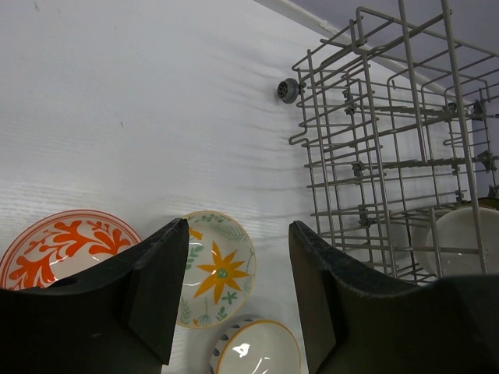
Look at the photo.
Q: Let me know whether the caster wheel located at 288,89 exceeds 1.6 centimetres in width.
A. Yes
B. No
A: A.
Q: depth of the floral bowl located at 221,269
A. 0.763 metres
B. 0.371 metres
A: B.
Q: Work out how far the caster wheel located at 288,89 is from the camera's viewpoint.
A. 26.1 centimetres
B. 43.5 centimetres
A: B.
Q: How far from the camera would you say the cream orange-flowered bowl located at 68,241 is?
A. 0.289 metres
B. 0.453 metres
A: A.
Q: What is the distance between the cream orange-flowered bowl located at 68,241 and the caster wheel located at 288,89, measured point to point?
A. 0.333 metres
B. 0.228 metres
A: A.
